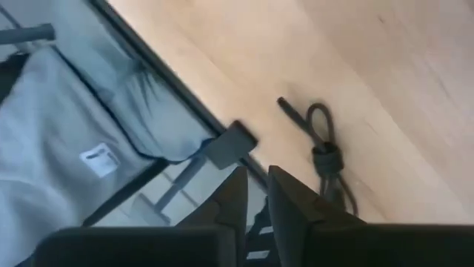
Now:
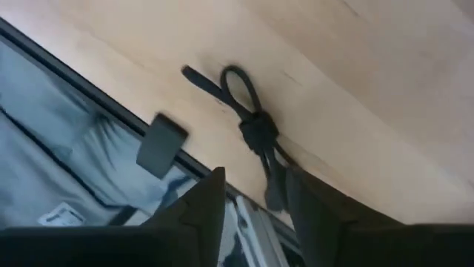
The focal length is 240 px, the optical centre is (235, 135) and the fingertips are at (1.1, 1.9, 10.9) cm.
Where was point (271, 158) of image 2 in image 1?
[331, 182]
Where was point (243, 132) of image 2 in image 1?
[314, 158]
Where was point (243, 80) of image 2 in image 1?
[327, 119]
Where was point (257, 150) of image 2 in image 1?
[322, 174]
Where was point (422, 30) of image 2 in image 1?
out of view
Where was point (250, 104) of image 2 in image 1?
[326, 137]
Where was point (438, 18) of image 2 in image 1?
out of view
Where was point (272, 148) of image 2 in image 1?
[335, 177]
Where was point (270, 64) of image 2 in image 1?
[354, 109]
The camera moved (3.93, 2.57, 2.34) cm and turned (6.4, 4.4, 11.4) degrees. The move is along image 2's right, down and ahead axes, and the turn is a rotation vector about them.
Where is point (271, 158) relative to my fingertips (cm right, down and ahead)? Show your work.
In image 1: (331, 182)
Lens distortion: small
With the camera's turn undone = (331, 182) rotated by (-6.4, -4.4, -11.4) degrees = (322, 190)
Shift in x = 322 - 271 = 51 px
Pixels from centre = 322 - 235 = 87 px
Depth = (focal length × move right - pixels from centre × move ahead) / shift = (240 × 3.93 - 87 × 2.34) / 51 = (943.2 - 203.58) / 51 = 739.62 / 51 = 14.5 cm
Right of the camera = (x - centre x) × depth / focal length = (271 - 235) × 14.5 / 240 = 2.2 cm
Down from the camera = (y - centre y) × depth / focal length = (158 - 135) × 14.5 / 240 = 1.4 cm
From the fingertips = (right, down, depth) - fingertips = (2.2, 1.4, 14.5) - (1.1, 1.9, 10.9) = (1.1, -0.5, 3.6) cm
Would closing now pinch that exact spot? no
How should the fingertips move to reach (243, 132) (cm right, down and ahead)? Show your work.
In image 1: (314, 158)
Lens distortion: small
With the camera's turn undone = (314, 158) rotated by (-6.4, -4.4, -11.4) degrees = (301, 170)
Shift in x = 301 - 243 = 58 px
Pixels from centre = 301 - 235 = 66 px
Depth = (focal length × move right - pixels from centre × move ahead) / shift = (240 × 3.93 - 66 × 2.34) / 58 = (943.2 - 154.44) / 58 = 788.76 / 58 = 13.6 cm
Right of the camera = (x - centre x) × depth / focal length = (243 - 235) × 13.6 / 240 = 0.5 cm
Down from the camera = (y - centre y) × depth / focal length = (132 - 135) × 13.6 / 240 = -0.2 cm
From the fingertips = (right, down, depth) - fingertips = (0.5, -0.2, 13.6) - (1.1, 1.9, 10.9) = (-0.6, -2.1, 2.7) cm
Would closing now pinch that exact spot? no
